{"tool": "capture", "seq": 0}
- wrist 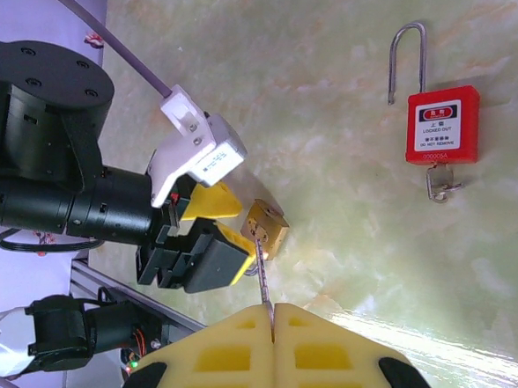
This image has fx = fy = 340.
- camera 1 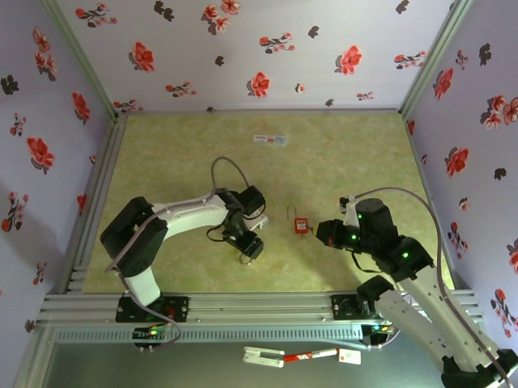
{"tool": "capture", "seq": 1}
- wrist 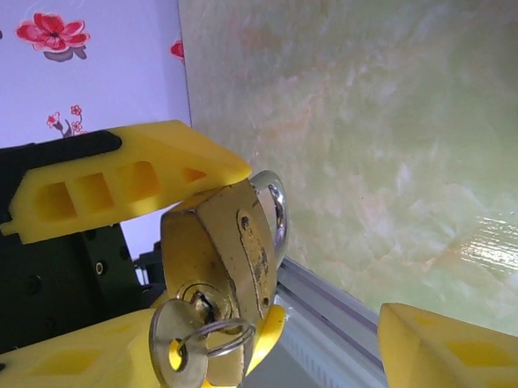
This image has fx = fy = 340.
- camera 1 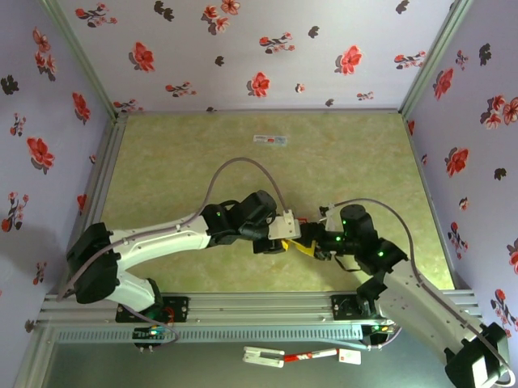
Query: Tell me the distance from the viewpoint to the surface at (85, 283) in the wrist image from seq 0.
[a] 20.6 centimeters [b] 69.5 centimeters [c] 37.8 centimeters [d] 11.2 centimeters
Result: b
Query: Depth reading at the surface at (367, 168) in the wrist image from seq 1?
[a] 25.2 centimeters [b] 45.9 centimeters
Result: a
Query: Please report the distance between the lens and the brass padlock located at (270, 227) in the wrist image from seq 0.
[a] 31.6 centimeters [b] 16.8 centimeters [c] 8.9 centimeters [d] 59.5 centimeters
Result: a
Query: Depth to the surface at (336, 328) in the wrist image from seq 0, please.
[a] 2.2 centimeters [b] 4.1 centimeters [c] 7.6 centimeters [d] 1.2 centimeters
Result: c
